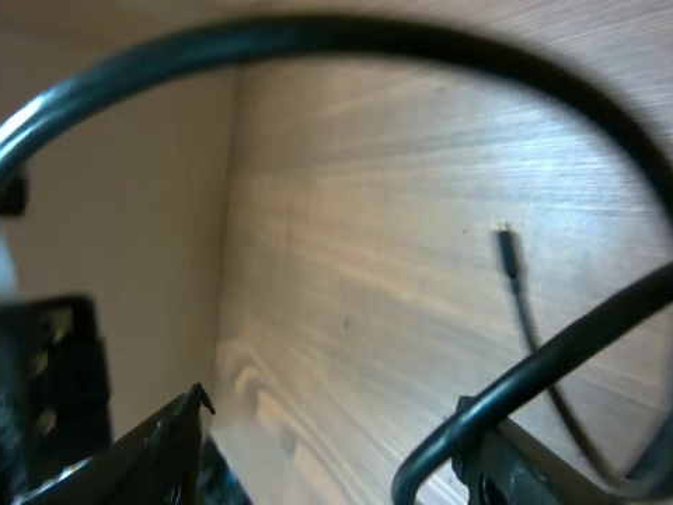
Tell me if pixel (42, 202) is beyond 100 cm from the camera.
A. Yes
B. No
B.
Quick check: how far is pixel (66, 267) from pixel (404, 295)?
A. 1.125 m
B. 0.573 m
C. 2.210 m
B.
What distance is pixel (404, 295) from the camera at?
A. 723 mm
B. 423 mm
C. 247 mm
B.
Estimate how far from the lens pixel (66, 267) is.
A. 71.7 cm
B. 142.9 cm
A.
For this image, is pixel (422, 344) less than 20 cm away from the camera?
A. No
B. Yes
A.
